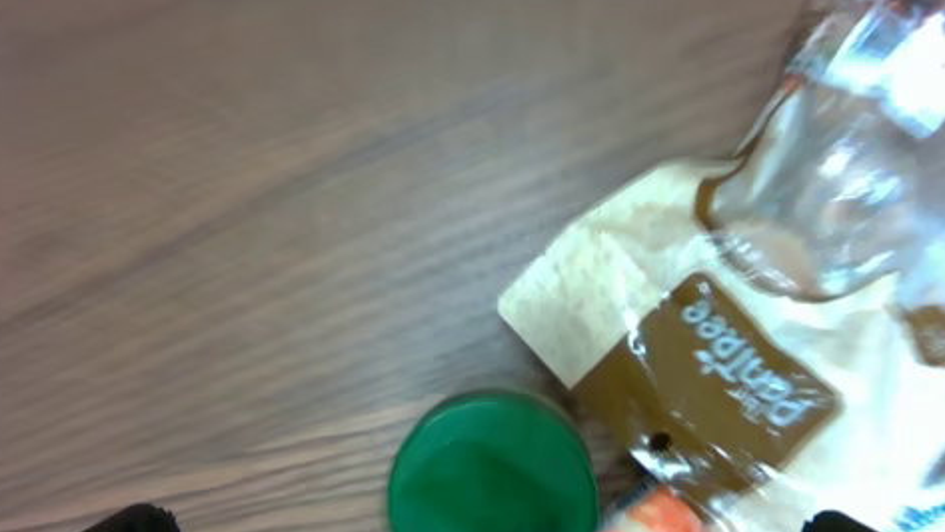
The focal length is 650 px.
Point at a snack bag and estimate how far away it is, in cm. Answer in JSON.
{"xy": [770, 307], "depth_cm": 22.8}
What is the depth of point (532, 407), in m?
0.198
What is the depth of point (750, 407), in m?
0.226
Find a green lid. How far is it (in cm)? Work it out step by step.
Location: (490, 493)
Edge pixels: (388, 500), (596, 500)
Size in pixels = 596 - 388 = 208 px
Actual size ≈ 6.3 cm
Distance = focal length * actual size / size in pixels = 650 * 6.3 / 208 = 19.7 cm
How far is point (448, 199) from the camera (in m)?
0.287
